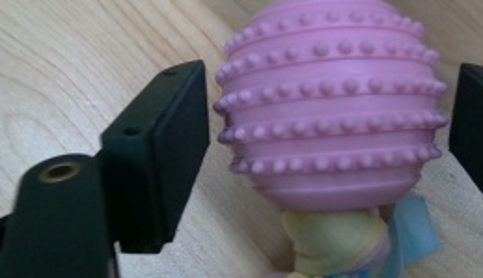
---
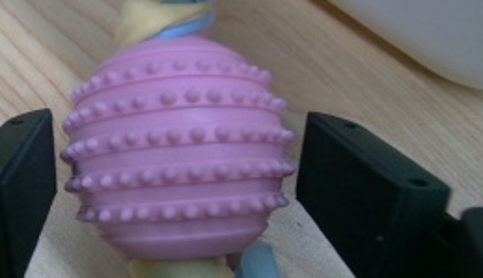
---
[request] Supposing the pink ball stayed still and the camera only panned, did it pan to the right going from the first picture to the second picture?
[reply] Yes.
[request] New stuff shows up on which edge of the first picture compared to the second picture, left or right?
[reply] Left.
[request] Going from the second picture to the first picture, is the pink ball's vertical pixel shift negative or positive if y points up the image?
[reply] Positive.
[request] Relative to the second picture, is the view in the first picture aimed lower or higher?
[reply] Lower.
